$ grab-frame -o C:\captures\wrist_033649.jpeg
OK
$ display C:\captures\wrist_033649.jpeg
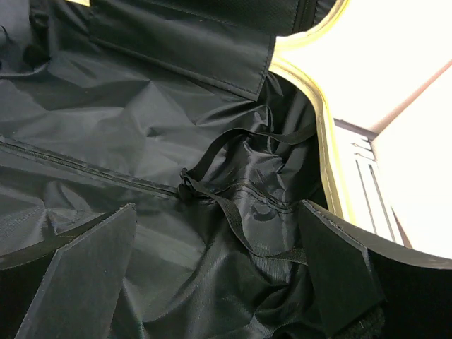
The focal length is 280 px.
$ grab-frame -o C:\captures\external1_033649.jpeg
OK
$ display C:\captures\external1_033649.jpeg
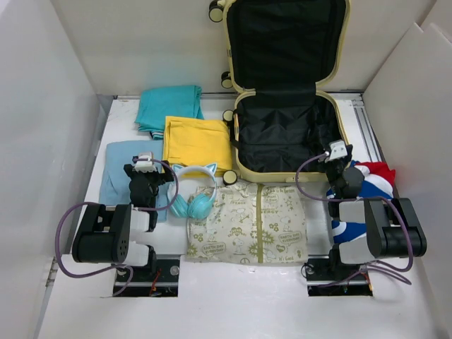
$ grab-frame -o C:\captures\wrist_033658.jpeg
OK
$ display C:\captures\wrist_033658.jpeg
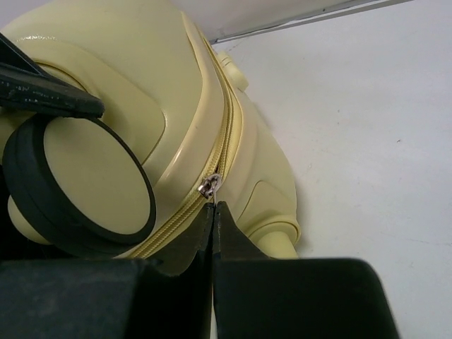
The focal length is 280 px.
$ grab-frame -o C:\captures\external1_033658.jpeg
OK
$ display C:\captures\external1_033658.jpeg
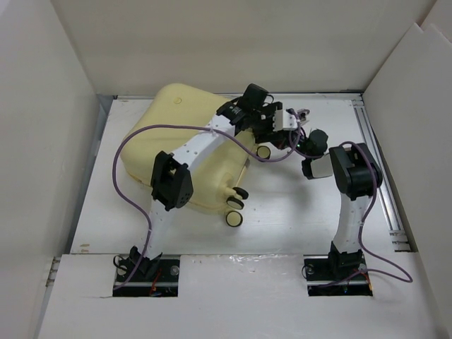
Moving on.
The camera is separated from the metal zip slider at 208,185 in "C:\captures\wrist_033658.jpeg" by 14.6 cm.
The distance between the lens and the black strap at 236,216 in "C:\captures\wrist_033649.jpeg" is 24.0 cm.
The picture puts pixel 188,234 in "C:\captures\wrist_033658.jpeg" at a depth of 9.7 cm.
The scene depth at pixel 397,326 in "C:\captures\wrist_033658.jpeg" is 15.9 cm.
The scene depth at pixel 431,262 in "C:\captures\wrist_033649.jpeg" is 6.4 cm.
